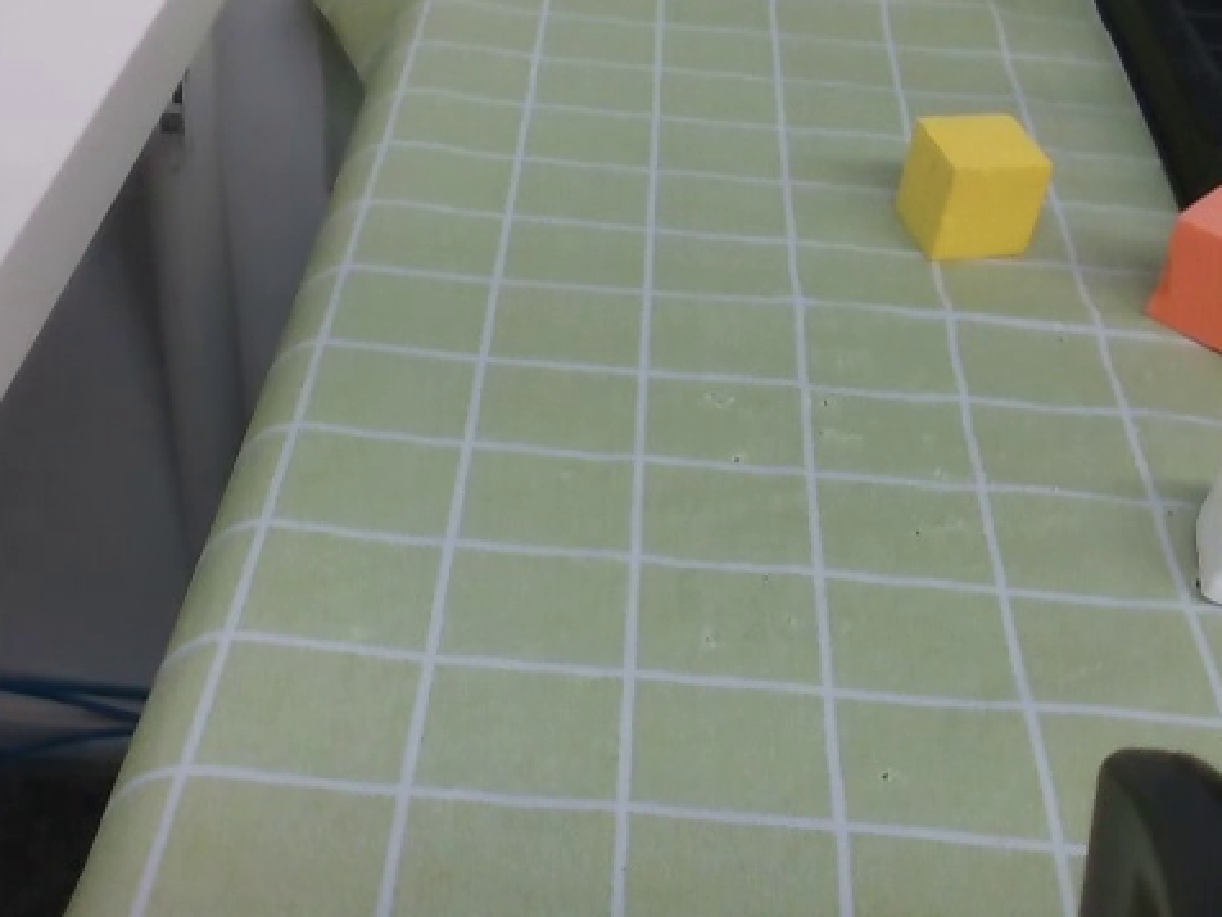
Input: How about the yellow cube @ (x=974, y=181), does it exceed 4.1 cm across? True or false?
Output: true
